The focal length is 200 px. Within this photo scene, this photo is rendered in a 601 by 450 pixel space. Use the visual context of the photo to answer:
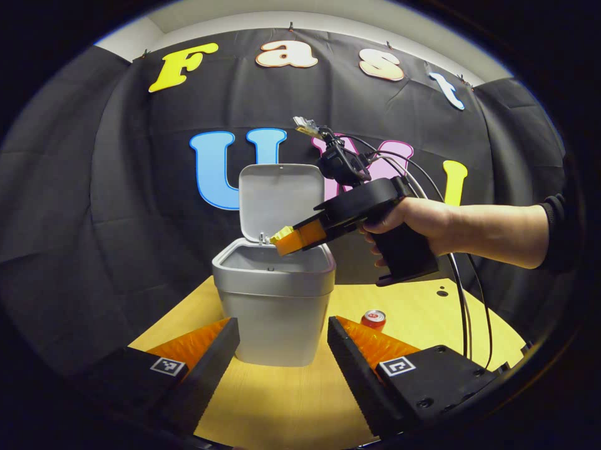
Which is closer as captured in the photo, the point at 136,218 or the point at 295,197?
the point at 295,197

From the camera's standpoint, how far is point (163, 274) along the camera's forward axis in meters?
0.76

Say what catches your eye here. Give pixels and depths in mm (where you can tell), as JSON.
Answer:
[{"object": "red pop can", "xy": [374, 319], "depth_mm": 405}, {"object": "grey bin", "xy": [274, 300], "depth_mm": 299}, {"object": "wooden desk", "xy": [433, 312], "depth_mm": 531}, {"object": "paper", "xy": [281, 235]}]

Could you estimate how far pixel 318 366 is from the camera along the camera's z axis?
1.163 ft

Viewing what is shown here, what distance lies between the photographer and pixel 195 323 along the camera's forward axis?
453 mm

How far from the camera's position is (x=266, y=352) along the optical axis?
1.105 feet

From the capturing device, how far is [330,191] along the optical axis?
0.64 metres

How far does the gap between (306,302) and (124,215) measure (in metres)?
0.80

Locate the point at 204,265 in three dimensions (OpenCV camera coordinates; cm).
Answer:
(-40.9, 19.6, 76.9)

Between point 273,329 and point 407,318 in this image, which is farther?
point 407,318

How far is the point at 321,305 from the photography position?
1.016ft

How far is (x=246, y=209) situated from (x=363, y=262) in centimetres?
52.2

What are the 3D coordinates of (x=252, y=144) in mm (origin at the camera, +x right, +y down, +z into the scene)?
(-150, -297, 586)

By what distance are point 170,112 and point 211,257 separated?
27.24 inches

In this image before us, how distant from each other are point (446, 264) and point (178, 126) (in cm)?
130.3

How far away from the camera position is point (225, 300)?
306 mm

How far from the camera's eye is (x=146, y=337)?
1.106 ft

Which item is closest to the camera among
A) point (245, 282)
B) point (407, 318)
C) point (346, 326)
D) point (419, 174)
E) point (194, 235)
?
point (346, 326)
